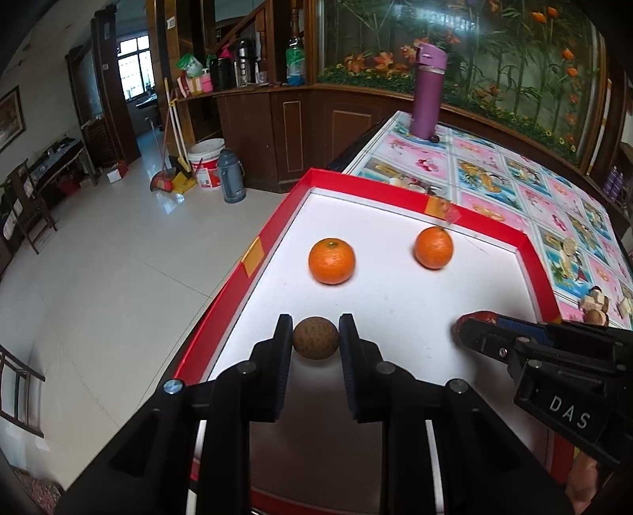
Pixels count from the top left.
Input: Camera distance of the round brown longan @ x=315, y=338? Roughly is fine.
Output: 12 cm
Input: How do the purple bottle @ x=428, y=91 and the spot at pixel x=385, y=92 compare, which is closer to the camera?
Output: the purple bottle @ x=428, y=91
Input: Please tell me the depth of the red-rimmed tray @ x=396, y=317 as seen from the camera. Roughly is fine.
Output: 15 cm
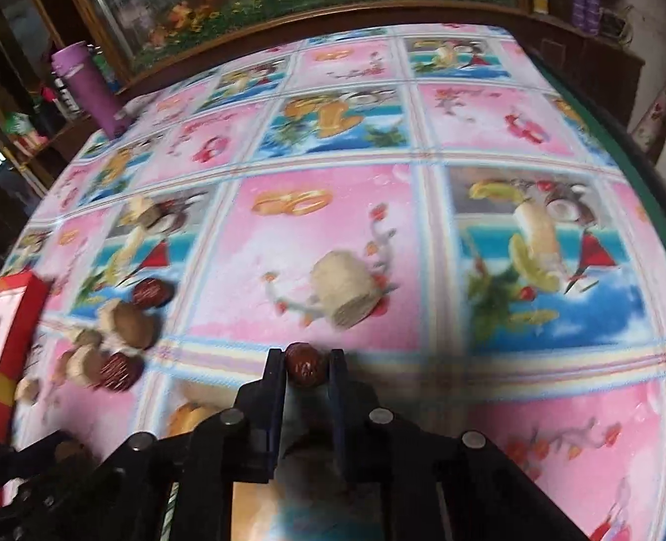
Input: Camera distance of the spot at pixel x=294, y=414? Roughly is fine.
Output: 12 cm
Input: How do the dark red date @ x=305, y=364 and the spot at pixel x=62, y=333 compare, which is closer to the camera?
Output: the dark red date @ x=305, y=364
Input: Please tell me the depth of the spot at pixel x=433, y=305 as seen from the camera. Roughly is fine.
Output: 14 cm
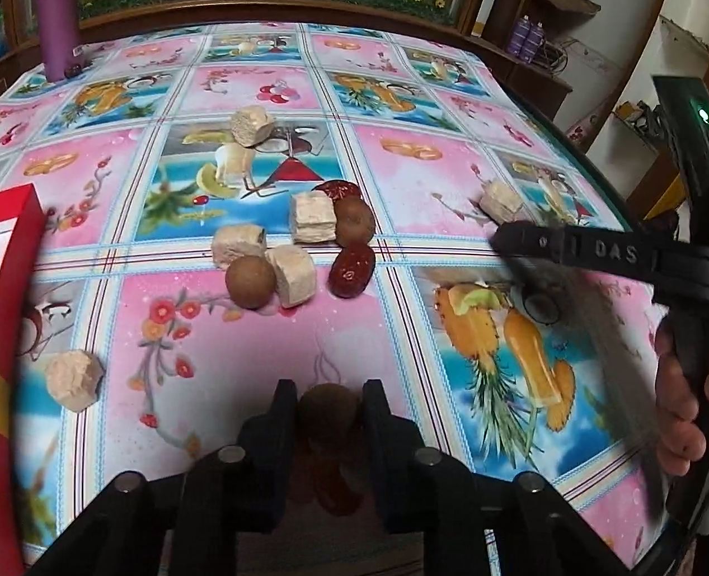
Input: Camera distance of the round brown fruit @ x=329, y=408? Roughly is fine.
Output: 11 cm
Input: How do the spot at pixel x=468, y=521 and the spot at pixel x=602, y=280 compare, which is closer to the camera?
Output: the spot at pixel x=468, y=521
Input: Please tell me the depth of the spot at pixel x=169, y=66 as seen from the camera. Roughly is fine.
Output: 30 cm
